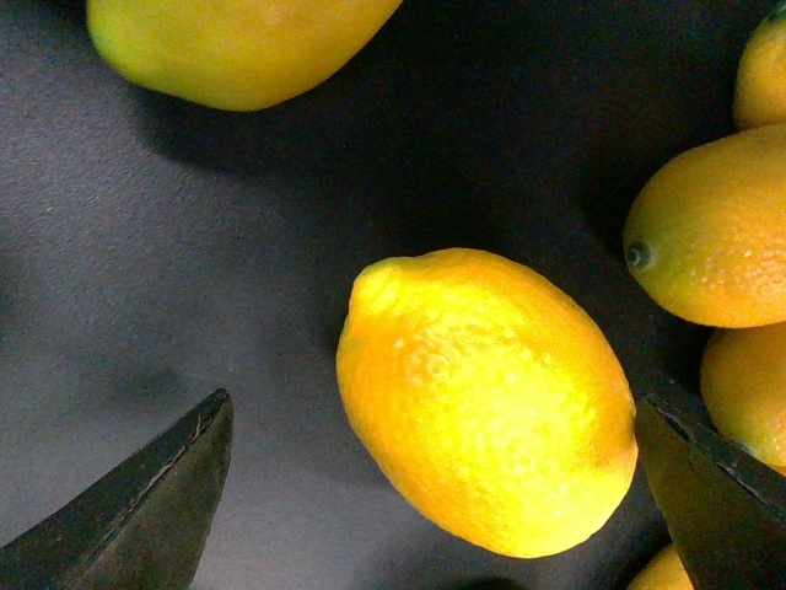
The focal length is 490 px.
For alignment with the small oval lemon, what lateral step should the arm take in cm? right by 1.0
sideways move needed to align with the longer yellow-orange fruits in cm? right by 8.1
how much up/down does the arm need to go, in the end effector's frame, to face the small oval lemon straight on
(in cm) up by 0.7
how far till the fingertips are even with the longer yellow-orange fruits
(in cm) 5.0
